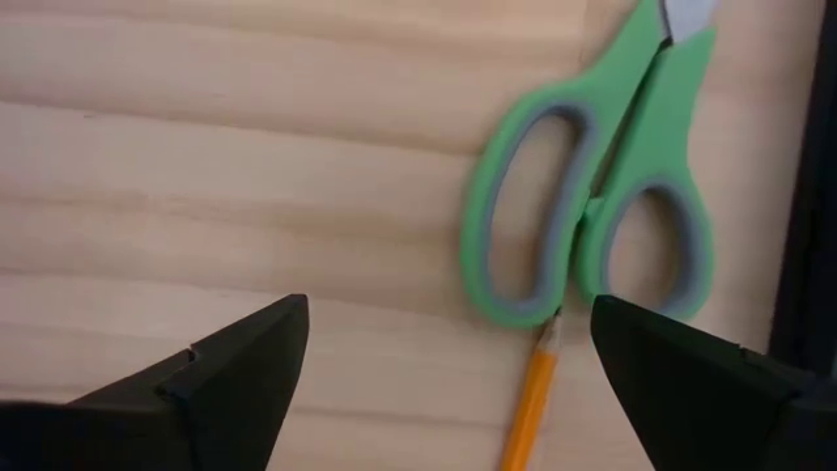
**Report fingertip-to-green-handled scissors at (595, 209) range. Report lengths in cm.**
5 cm

